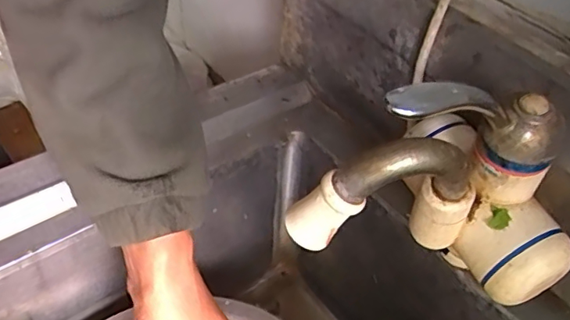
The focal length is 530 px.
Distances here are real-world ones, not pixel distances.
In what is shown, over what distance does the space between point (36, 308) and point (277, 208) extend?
0.839ft

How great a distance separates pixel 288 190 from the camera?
57.8 cm

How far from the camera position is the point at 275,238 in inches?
25.06

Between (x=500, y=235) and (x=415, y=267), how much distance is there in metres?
0.152

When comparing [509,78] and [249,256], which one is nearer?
[509,78]

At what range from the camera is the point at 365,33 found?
0.462 m

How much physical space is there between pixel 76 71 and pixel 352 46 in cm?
23.7

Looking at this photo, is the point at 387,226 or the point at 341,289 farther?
the point at 341,289

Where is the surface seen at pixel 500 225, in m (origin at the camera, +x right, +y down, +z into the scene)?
(0.139, 0.042, 0.331)

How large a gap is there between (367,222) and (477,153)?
0.665 ft

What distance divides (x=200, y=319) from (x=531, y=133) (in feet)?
0.843

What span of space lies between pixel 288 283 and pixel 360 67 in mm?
320

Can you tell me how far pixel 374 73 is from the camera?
0.473m

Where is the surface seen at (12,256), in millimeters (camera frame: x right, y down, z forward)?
(-207, 74, 415)

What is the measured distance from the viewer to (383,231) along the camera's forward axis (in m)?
0.494

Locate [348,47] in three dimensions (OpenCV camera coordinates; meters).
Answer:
(0.059, -0.103, 0.489)

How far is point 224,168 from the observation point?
506 millimetres

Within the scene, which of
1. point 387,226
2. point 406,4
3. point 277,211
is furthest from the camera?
point 277,211

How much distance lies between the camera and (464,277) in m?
0.419

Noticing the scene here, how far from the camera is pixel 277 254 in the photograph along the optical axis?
662mm

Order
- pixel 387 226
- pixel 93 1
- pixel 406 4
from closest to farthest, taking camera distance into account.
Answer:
pixel 93 1 < pixel 406 4 < pixel 387 226

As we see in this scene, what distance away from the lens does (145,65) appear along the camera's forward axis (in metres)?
0.368

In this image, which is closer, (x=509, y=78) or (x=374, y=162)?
(x=374, y=162)
